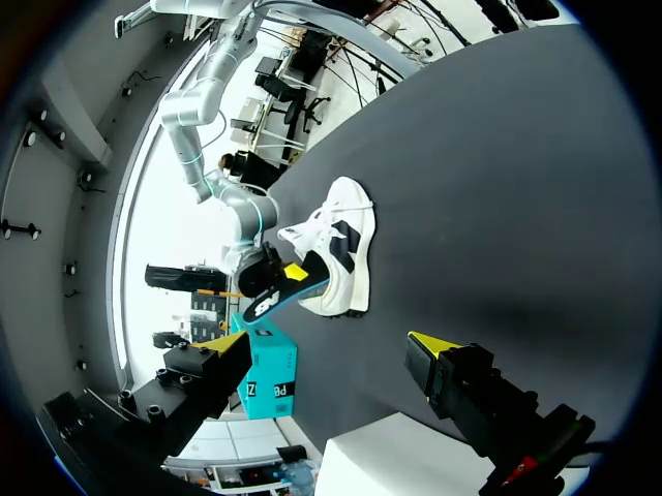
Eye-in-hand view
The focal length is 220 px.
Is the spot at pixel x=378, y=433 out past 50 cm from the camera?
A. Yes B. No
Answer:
B.
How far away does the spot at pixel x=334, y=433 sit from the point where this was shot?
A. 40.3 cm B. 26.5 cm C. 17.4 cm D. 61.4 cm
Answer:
A.
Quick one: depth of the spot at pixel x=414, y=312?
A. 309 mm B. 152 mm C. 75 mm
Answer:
A.
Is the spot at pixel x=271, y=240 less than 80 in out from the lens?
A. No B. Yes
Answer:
B.
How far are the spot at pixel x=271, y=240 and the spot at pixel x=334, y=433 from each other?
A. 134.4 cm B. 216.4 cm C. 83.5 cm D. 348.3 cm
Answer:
C.
